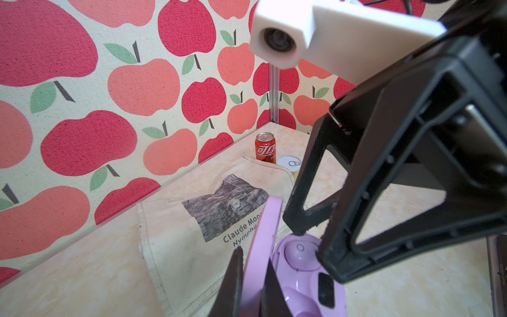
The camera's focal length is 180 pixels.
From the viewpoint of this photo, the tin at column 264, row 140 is 52.9 cm away.
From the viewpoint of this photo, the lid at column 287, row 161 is 52.8 cm away.
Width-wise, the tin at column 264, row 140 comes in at 6.1 cm.
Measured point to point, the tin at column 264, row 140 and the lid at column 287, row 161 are 9.0 cm apart.
